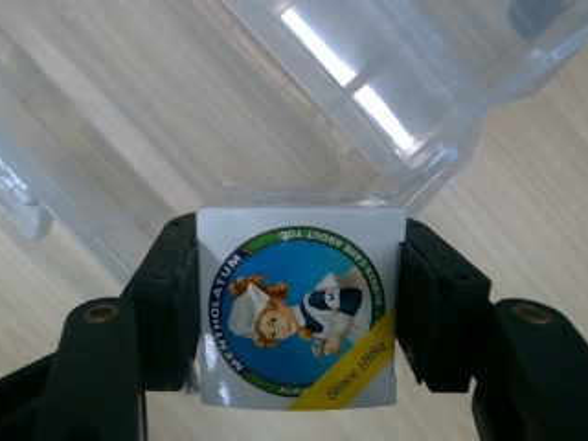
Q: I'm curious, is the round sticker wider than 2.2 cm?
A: Yes.
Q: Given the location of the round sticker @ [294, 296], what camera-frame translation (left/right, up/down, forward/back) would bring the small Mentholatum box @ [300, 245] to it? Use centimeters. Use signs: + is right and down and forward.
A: (-0.1, 1.1, 0.1)
